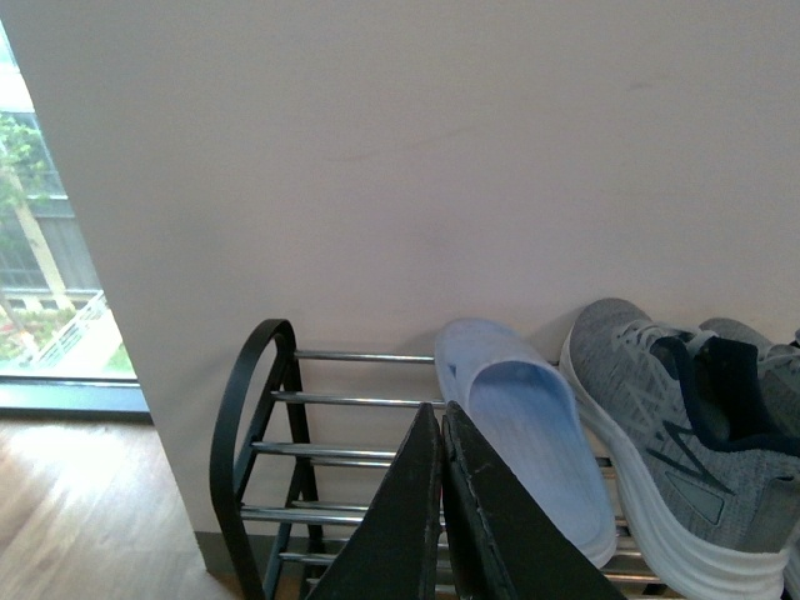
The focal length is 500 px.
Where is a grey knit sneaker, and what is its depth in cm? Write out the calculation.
Pixel: (668, 394)
Endpoints: (617, 480), (766, 415)
Apparent size = √((766 − 617)² + (480 − 415)²) = 163 px
True size ≈ 9.2 cm
Distance from the camera = focal length × true size / apparent size = 500 × 9.2 / 163 = 28.2 cm
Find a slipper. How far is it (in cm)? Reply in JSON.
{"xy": [513, 394], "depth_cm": 39.3}
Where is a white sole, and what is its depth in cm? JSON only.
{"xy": [701, 569], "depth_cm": 25.8}
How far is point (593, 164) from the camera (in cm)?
39.7
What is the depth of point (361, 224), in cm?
43.1
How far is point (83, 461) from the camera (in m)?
1.00
